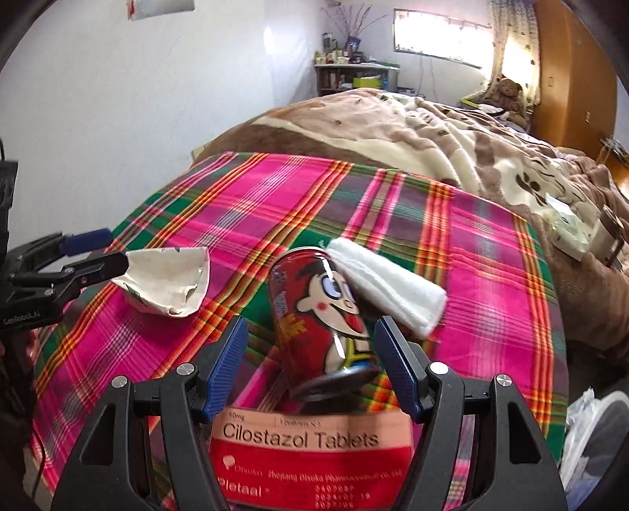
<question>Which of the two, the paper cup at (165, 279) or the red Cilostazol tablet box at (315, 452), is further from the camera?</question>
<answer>paper cup</answer>
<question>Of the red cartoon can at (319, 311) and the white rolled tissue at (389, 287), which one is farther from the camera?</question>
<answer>white rolled tissue</answer>
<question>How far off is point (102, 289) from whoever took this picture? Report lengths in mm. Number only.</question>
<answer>201</answer>
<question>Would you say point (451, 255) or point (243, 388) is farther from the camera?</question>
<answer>point (451, 255)</answer>
